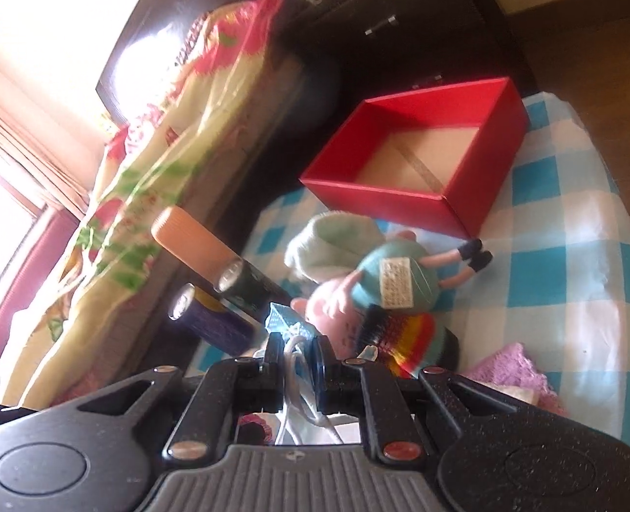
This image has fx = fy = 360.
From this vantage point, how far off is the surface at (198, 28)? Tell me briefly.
It's about 41.3 inches away.
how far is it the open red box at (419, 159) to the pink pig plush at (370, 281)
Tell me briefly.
Approximately 9.8 inches.
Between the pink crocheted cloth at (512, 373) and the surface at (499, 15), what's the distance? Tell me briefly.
Just about 28.9 inches.
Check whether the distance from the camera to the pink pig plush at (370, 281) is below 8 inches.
nope
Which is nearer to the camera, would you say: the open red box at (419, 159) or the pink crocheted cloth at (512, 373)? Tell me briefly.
The pink crocheted cloth.
